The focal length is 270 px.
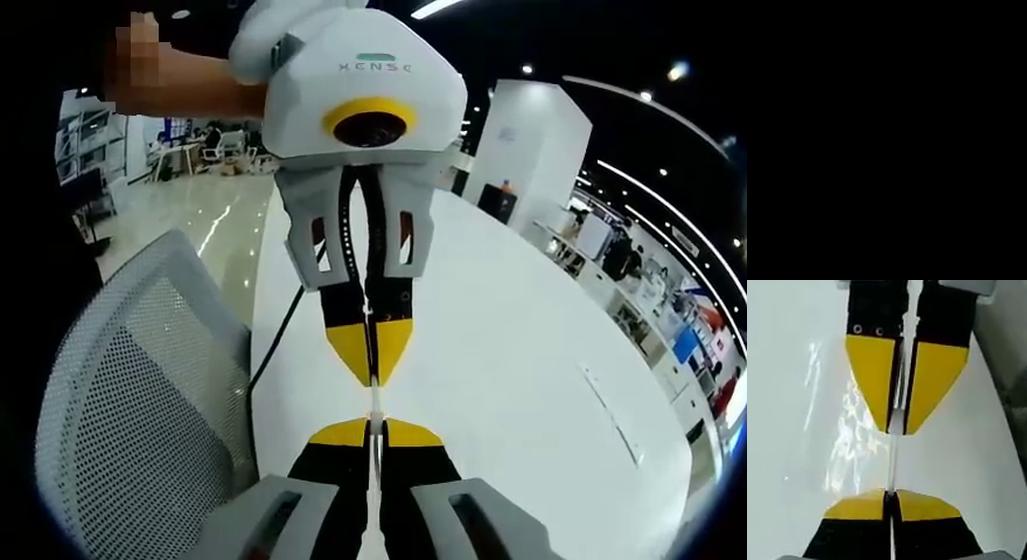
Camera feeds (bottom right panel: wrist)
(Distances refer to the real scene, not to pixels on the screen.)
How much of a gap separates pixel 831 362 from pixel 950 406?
0.145 meters

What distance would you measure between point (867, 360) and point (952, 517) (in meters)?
0.073

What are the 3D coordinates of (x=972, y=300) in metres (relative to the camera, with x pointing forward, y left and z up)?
(0.095, -0.035, 0.047)

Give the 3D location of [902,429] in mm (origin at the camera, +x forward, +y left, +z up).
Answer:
(132, -8, -5)

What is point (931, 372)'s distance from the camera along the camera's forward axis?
112mm

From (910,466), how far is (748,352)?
0.900 ft

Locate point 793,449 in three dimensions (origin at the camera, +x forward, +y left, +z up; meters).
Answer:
(0.279, 0.102, -0.035)

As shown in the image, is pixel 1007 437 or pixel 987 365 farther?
pixel 987 365

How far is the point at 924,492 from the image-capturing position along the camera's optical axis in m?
0.237

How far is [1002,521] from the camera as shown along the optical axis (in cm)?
21.2

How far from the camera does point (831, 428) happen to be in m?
0.276

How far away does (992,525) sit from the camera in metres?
0.214

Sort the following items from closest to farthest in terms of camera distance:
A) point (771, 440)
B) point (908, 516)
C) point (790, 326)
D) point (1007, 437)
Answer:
point (908, 516) → point (1007, 437) → point (771, 440) → point (790, 326)

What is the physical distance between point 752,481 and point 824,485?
0.095 m

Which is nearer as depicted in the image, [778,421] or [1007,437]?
[1007,437]

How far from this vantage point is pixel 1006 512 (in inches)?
8.40

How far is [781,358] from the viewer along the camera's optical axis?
0.320 meters

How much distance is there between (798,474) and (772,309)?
252 mm

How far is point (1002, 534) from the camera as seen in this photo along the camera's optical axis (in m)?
0.209

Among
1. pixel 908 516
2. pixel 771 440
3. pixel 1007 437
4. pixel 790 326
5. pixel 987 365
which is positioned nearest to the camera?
pixel 908 516

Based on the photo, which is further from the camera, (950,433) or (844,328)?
(844,328)

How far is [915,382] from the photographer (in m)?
0.115

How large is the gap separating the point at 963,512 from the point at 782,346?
292 millimetres
